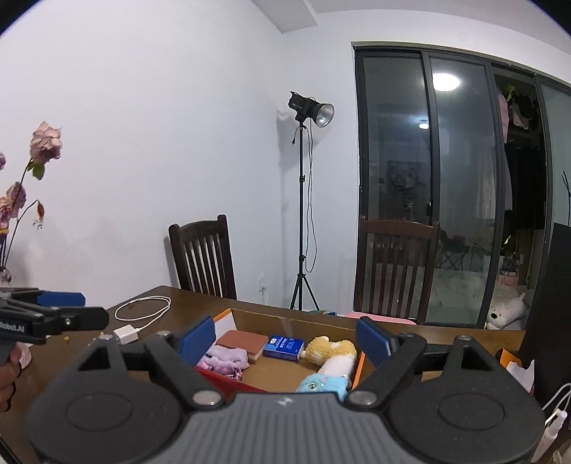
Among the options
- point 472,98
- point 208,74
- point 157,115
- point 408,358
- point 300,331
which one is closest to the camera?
point 408,358

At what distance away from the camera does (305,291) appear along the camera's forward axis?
2.098 m

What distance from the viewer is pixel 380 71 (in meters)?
1.631

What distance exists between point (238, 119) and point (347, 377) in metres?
1.421

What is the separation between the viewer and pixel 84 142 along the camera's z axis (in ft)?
1.865

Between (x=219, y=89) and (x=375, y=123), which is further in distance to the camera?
(x=375, y=123)

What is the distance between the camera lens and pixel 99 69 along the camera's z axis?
52.4 cm

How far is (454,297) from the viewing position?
1.874 metres

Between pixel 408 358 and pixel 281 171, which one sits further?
pixel 281 171

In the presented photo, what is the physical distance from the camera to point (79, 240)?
0.614m

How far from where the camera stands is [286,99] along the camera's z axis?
5.944ft

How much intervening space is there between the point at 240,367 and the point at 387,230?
0.992 metres

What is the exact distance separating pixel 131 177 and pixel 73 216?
26.2 cm

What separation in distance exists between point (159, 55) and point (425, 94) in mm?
1850

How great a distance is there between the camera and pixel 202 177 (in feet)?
3.768

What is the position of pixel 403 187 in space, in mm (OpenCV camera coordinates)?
(890, -535, 1837)

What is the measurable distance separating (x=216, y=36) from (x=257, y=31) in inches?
21.96

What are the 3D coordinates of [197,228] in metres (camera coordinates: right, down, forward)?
(-0.383, -0.128, 1.092)

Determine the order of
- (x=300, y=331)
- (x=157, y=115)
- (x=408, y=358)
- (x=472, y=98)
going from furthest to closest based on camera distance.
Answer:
(x=472, y=98), (x=157, y=115), (x=300, y=331), (x=408, y=358)

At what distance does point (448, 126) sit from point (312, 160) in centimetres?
111.9

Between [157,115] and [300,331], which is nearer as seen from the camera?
[300,331]

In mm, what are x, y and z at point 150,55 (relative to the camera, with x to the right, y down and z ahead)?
(-525, -784, 696)

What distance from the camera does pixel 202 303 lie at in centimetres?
81.4
